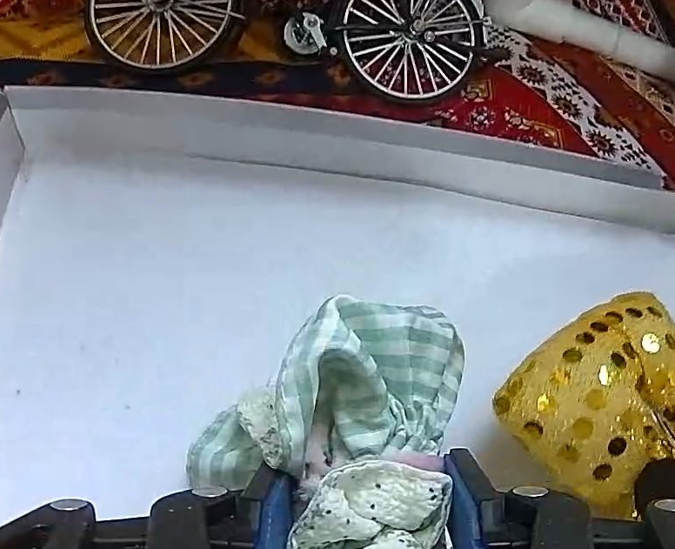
**Question:** Determine whether the spot at (101, 145) is positioned at a distance of less than 33 centimeters from the camera.
A: No
B: Yes
**Answer:** B: Yes

**Question:** Relative to the camera, is the spot at (344, 167) farther off than the spot at (498, 122)?
A: No
B: Yes
**Answer:** A: No

**Question:** Which one is farther, camera-wise: the spot at (433, 16) or the spot at (450, 133)?
A: the spot at (450, 133)
B: the spot at (433, 16)
**Answer:** B: the spot at (433, 16)

**Question:** What's the length of the vector from the spot at (344, 167) to the spot at (498, 122)?
A: 55 centimeters
B: 9 centimeters
C: 30 centimeters
D: 17 centimeters
**Answer:** B: 9 centimeters

**Question:** Would the spot at (78, 277) be more than 40 centimeters from the camera in this shot?
A: No
B: Yes
**Answer:** A: No

